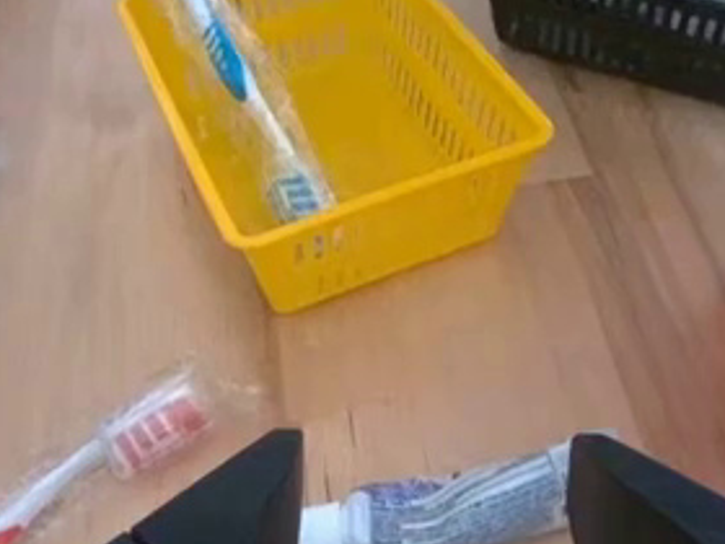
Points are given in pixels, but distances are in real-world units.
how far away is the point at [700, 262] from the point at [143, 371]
~20.7 centimetres
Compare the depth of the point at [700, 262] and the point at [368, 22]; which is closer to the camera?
the point at [700, 262]
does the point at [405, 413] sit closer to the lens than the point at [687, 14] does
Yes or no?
yes
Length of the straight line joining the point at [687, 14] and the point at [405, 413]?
~19.7 centimetres
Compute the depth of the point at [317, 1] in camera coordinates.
~37.3 centimetres
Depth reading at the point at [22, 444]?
~27.9 centimetres
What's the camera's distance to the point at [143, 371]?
~29.5 centimetres
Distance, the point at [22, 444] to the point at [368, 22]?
~22.5 centimetres
